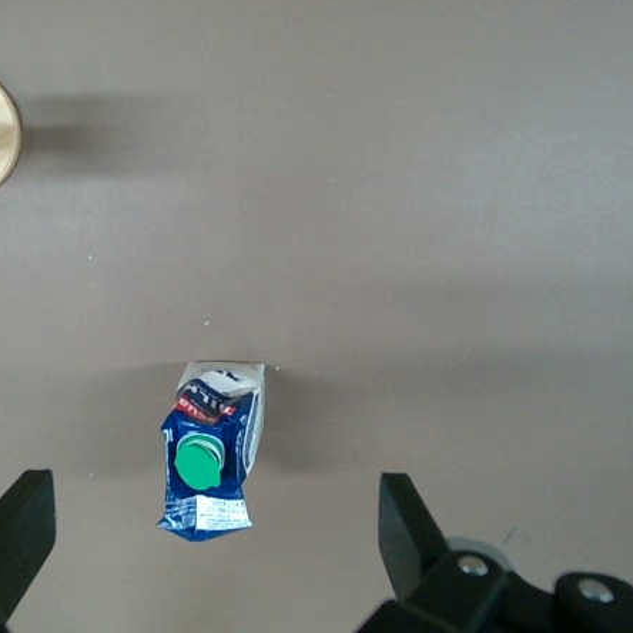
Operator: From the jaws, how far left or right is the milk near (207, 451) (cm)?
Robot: 1.8 cm left.
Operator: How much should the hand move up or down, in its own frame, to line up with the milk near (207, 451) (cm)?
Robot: 5.4 cm down.
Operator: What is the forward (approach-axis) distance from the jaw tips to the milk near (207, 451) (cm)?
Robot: 18.9 cm.
